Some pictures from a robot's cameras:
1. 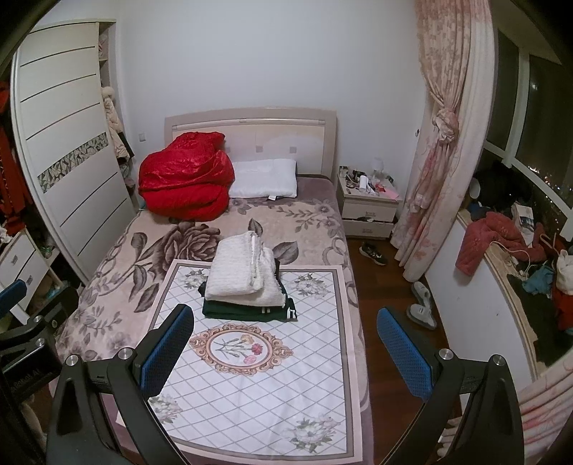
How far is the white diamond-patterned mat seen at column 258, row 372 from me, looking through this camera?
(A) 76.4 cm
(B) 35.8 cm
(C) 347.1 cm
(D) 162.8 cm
A

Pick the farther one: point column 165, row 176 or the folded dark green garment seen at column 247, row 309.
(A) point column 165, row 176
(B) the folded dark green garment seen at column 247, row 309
A

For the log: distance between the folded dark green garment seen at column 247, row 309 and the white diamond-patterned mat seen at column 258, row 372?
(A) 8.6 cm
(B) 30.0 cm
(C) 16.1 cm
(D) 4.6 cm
B

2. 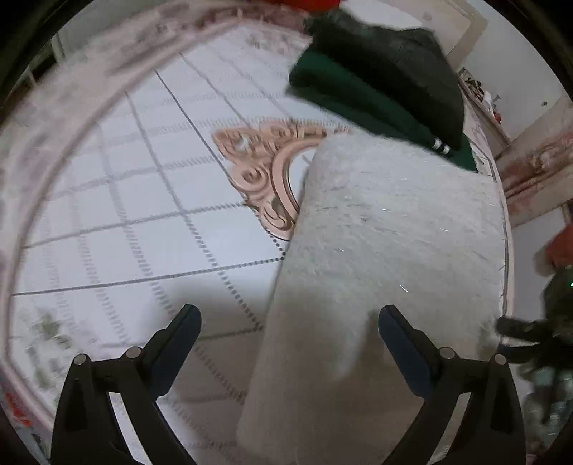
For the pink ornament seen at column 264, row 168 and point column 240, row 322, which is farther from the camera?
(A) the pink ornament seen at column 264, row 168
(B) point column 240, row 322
A

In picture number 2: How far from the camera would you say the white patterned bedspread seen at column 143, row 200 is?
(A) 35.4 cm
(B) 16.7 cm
B

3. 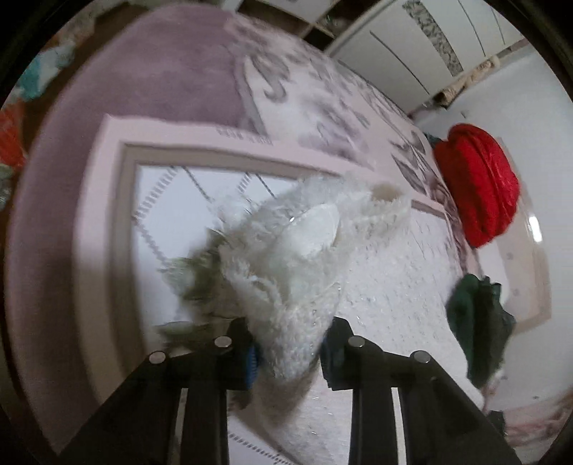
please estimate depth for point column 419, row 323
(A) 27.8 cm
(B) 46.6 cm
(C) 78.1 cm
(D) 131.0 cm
A

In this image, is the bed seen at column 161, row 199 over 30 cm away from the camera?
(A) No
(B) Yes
A

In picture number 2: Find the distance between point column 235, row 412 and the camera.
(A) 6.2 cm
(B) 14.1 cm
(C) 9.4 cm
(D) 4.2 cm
B

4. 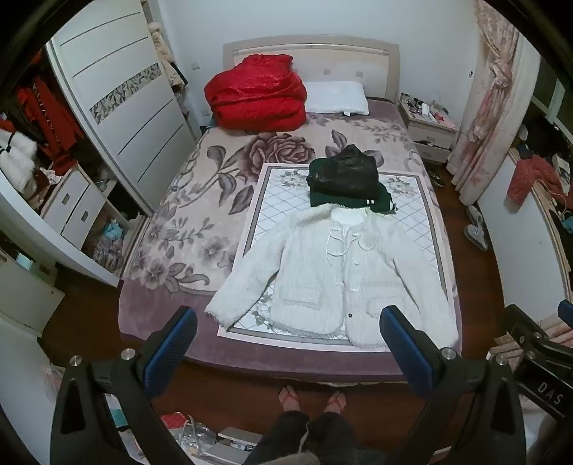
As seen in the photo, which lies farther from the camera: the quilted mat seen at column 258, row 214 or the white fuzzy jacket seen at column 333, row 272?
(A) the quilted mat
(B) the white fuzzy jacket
A

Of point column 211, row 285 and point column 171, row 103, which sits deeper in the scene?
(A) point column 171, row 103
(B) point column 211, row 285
A

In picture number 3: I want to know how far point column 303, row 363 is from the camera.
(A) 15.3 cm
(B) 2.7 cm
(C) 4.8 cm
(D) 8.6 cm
D

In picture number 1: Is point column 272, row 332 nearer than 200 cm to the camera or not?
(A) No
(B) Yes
B

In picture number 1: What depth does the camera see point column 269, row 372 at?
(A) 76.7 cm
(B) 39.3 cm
A

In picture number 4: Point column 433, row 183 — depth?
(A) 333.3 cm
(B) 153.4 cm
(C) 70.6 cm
B

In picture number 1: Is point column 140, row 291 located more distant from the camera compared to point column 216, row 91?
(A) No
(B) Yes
A

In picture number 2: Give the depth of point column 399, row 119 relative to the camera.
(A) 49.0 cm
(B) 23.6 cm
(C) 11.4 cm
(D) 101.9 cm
B

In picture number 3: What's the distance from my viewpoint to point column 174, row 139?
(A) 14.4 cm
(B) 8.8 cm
A

